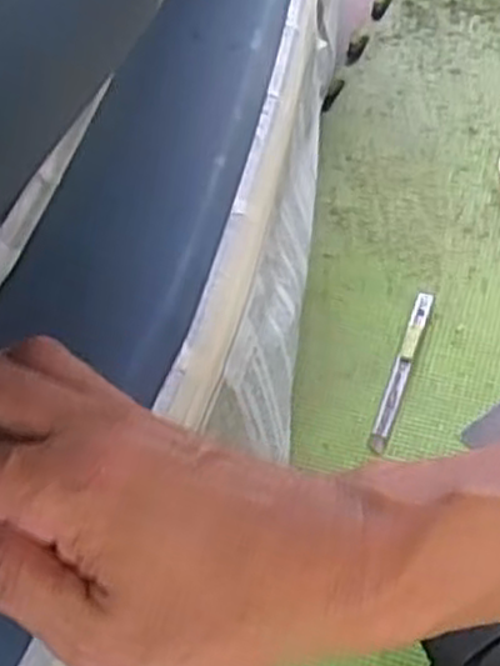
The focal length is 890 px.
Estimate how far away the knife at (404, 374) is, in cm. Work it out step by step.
Edge pixels: (427, 293), (373, 454)
True size across the line of sight ~ 11.1 cm
Apparent size = sqrt((427 - 373)**2 + (454 - 293)**2) = 170 px
Depth = focal length * true size / apparent size = 890 * 11.1 / 170 = 58.1 cm
